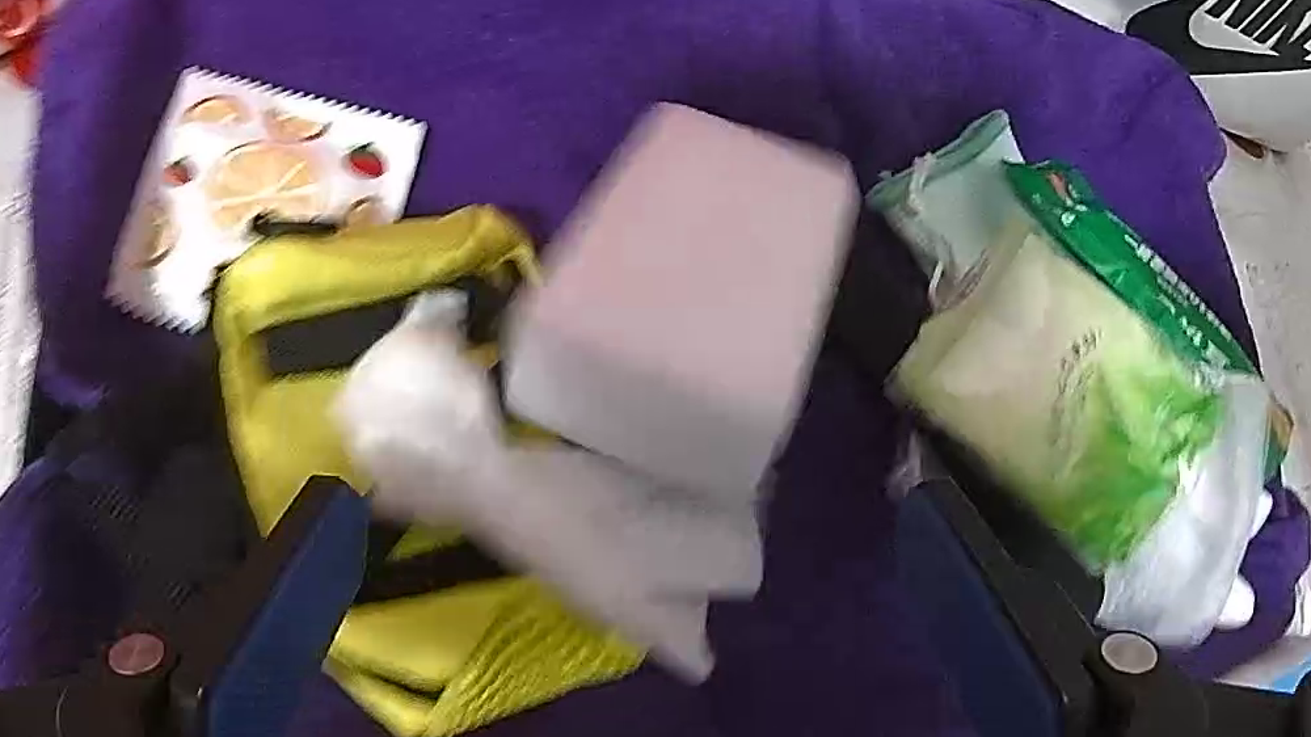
<question>Does a leftward nudge carry the yellow pouch away from the centre or toward the centre of the image?</question>
<answer>away from the centre</answer>
<question>Two claims: the pale lilac sponge block at pixel x=670, y=332 is to the left of the yellow pouch, or the pale lilac sponge block at pixel x=670, y=332 is to the right of the yellow pouch, from the camera's view. Which direction appears in the false claim: right or left?</question>
<answer>left</answer>
<question>In the camera view, does sliding the fruit sticker packet at pixel x=240, y=154 away from the pale lilac sponge block at pixel x=670, y=332 mean moving it right or left?</question>
<answer>left</answer>
<question>Of two statements, 'the fruit sticker packet at pixel x=240, y=154 is left of the centre' and 'the fruit sticker packet at pixel x=240, y=154 is right of the centre', which is true, the first or the second?</question>
<answer>the first</answer>
